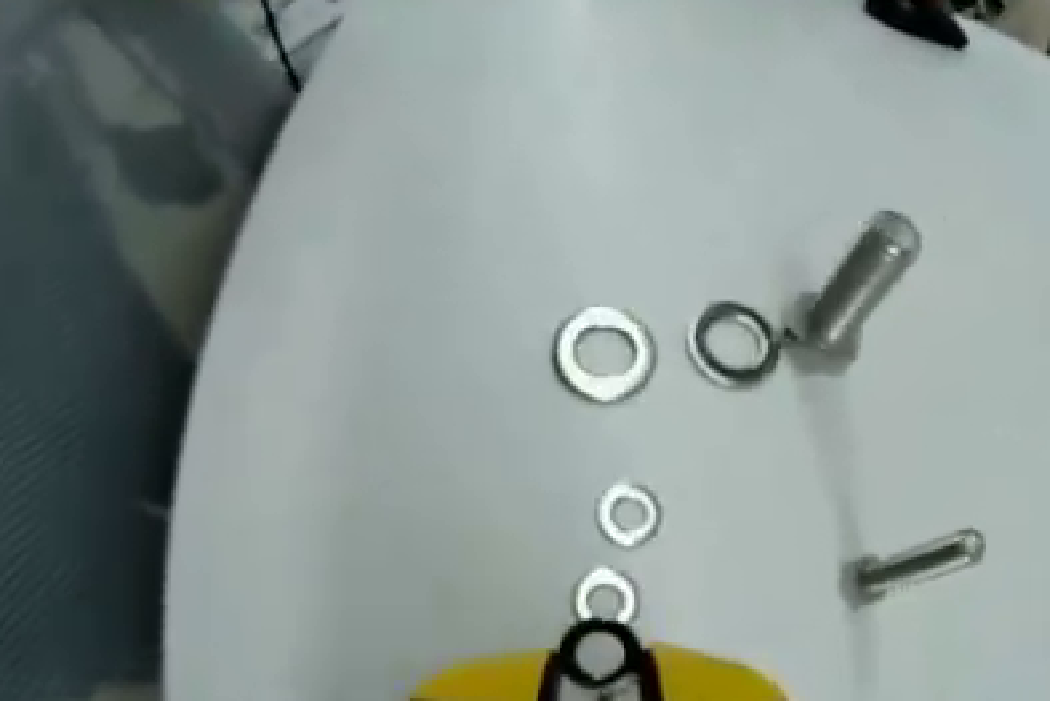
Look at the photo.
**What 3D move in camera directions (left/right, up/down, forward/back) takes the silver washer @ (603, 390) to the position of the small washer @ (723, 313)?
[a] right by 4.6 cm, down by 2.9 cm, forward by 1.6 cm
[b] left by 4.6 cm, up by 2.9 cm, forward by 1.6 cm
[c] left by 4.6 cm, down by 2.9 cm, forward by 1.6 cm
[d] right by 4.6 cm, up by 2.9 cm, forward by 1.6 cm**
[d] right by 4.6 cm, up by 2.9 cm, forward by 1.6 cm

**Based on the photo, is the silver washer @ (603, 390) too wide to grip with fingers that open to 1.4 cm?
[a] Yes
[b] No**
[a] Yes

**Is the 6 cm opening of the gripper wide enough for the small washer @ (723, 313)?
[a] No
[b] Yes**
[b] Yes

